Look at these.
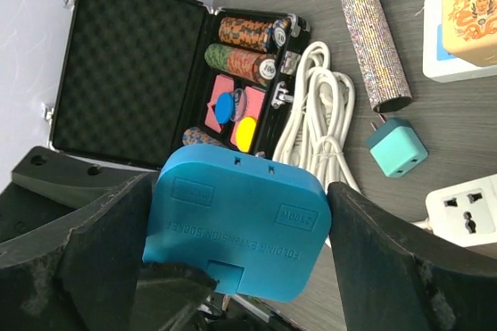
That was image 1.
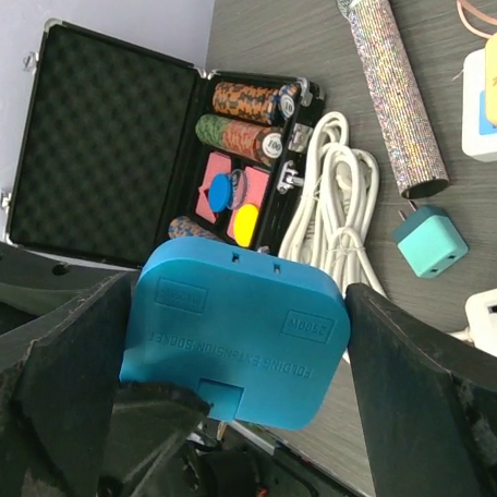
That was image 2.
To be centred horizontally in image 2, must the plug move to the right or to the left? left
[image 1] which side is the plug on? right
